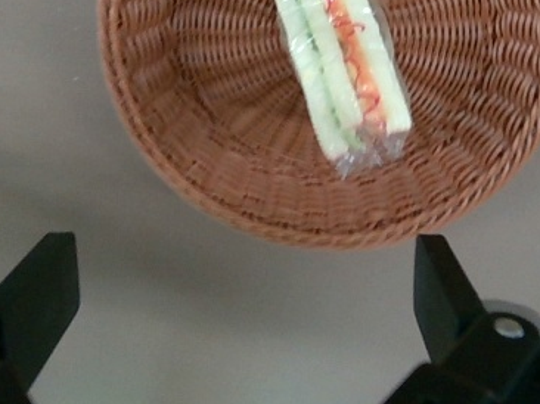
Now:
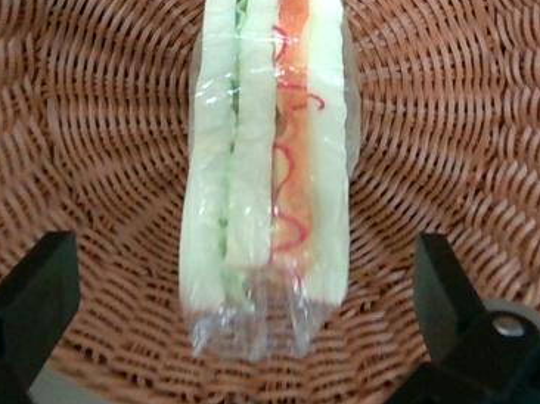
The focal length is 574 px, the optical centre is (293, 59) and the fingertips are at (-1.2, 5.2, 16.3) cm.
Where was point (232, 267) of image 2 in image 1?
[346, 130]
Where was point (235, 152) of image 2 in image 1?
[324, 72]
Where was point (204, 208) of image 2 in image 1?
[320, 106]
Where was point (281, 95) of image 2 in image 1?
[338, 31]
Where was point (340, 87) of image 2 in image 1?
[369, 13]
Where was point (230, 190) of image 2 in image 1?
[330, 92]
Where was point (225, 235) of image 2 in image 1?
[336, 116]
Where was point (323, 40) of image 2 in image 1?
out of view
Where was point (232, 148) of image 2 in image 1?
[322, 70]
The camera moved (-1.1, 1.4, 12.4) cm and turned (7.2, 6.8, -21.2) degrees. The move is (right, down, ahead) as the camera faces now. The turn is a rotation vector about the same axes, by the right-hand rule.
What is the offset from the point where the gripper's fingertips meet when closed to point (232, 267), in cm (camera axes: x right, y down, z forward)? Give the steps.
In image 1: (346, 130)
Lens distortion: small
With the camera's turn undone = (346, 130) rotated by (-7.2, -6.8, 21.2) degrees = (236, 205)
Parallax in y = 205 - 267 = -62 px
Pixels from centre = 205 - 59 = 146 px
Depth = (focal length * move down - pixels from centre * move ahead) / parallax = (574 * 1.4 - 146 * 12.4) / (-62) = (803.6 - 1810.4) / (-62) = -1006.8 / (-62) = 16.2 cm
Right of the camera = (x - centre x) * depth / focal length = (232 - 293) * 16.2 / 574 = -1.7 cm
Down from the camera = (y - centre y) * depth / focal length = (267 - 59) * 16.2 / 574 = 5.9 cm
From the fingertips = (right, down, depth) - fingertips = (-1.7, 5.9, 16.2) - (-1.2, 5.2, 16.3) = (-0.5, 0.7, -0.1) cm
If I closed now, would that point be between the fingertips? yes
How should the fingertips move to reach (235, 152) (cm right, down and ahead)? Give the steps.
In image 1: (324, 72)
Lens distortion: small, but the parallax is too slight for a reliable depth
Estimated depth ≈ 17.4 cm
Right of the camera = (x - centre x) * depth / focal length = (235 - 293) * 17.4 / 574 = -1.8 cm
Down from the camera = (y - centre y) * depth / focal length = (152 - 59) * 17.4 / 574 = 2.8 cm
From the fingertips = (right, down, depth) - fingertips = (-1.8, 2.8, 17.4) - (-1.2, 5.2, 16.3) = (-0.6, -2.4, 1.1) cm
If I closed now, would that point be between the fingertips? no
